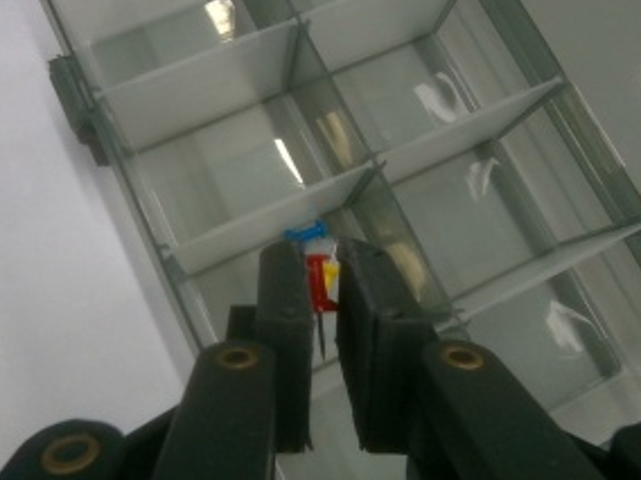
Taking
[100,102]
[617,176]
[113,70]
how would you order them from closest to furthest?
[100,102], [617,176], [113,70]

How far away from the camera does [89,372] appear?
0.152 metres

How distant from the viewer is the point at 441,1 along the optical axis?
17.3 centimetres

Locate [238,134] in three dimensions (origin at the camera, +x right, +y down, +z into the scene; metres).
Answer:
(-0.030, -0.038, 0.175)

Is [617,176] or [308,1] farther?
[308,1]

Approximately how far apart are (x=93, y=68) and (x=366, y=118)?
0.101 m

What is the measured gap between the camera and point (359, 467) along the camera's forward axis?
15.9 centimetres

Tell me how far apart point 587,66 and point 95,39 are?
0.191 m

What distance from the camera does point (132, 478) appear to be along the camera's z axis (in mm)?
56

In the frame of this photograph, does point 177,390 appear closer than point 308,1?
Yes

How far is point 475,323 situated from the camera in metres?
0.175

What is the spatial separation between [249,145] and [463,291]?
9.1cm

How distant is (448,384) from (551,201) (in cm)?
14.5

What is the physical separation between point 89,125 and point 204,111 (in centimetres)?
3.9

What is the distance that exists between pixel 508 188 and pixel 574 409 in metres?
0.080

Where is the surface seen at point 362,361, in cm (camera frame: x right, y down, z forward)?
(0.6, 1.9, 7.7)

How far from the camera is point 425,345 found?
73 millimetres

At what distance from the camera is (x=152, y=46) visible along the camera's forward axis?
177mm

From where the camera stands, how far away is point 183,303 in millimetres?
129

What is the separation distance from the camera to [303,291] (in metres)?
0.079

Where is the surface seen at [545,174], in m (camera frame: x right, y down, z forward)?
(0.082, -0.024, 0.189)

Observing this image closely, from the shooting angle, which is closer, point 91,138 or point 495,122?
point 91,138

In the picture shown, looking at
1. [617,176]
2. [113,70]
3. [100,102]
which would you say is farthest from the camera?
[113,70]
